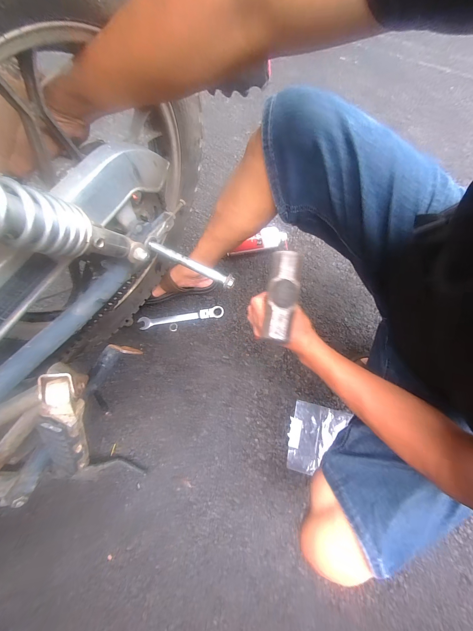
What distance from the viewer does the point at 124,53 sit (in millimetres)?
237

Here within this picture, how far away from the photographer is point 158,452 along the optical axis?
0.601m

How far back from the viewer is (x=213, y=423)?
2.026 feet

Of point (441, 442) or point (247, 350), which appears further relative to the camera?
point (247, 350)

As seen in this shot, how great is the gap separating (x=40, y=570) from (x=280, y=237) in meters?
1.030

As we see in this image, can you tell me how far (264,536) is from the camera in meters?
0.548

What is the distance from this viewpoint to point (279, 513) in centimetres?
56.0

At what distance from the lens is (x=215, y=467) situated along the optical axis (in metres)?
0.588

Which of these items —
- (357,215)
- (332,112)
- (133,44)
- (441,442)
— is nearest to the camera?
(133,44)

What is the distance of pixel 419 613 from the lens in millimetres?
498

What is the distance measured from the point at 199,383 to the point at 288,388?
23.6cm

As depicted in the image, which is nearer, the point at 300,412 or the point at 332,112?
the point at 332,112

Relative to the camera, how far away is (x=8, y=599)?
53.2 centimetres

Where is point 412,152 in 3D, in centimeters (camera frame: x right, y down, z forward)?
(25.2, -23.3, 34.9)

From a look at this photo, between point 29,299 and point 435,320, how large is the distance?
0.463 m

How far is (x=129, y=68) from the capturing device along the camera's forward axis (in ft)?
0.809

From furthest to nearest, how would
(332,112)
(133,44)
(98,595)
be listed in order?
1. (98,595)
2. (332,112)
3. (133,44)

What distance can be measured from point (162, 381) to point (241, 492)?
1.079ft

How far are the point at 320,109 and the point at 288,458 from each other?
0.674 m

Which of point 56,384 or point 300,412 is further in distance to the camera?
point 300,412

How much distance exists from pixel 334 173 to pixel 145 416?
652mm

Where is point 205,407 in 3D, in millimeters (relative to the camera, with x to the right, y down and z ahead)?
(-81, 239, 632)

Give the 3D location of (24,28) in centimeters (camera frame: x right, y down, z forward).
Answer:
(-17.3, -23.4, 19.9)
